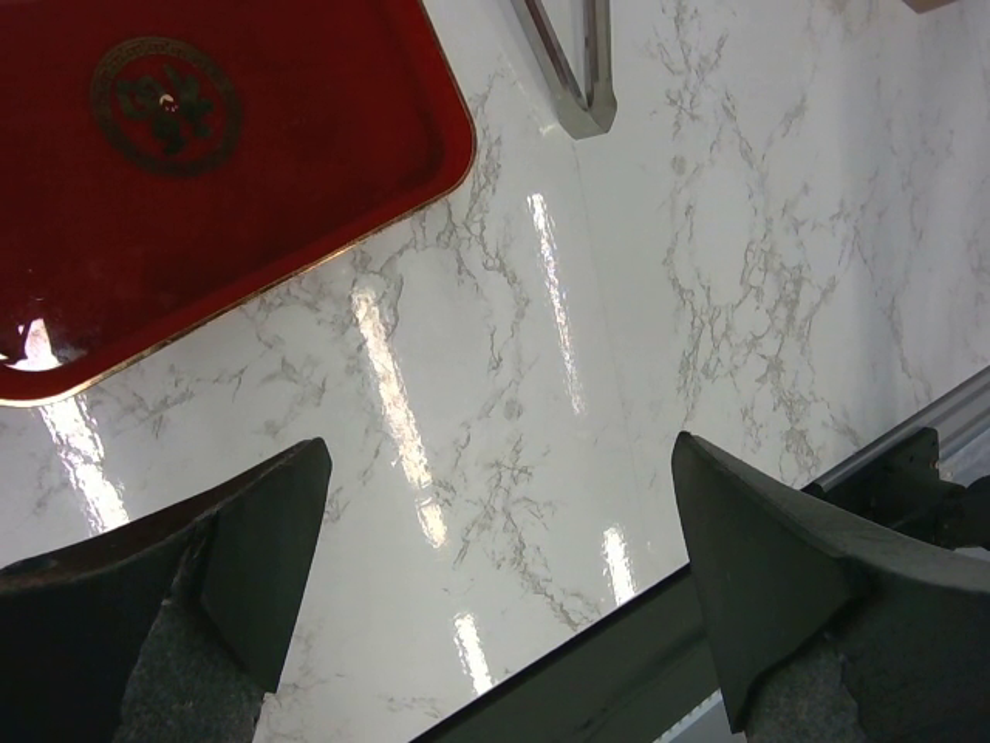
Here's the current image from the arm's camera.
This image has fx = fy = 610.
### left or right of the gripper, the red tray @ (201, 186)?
left

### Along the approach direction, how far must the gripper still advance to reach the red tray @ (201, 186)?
approx. 5.8 in

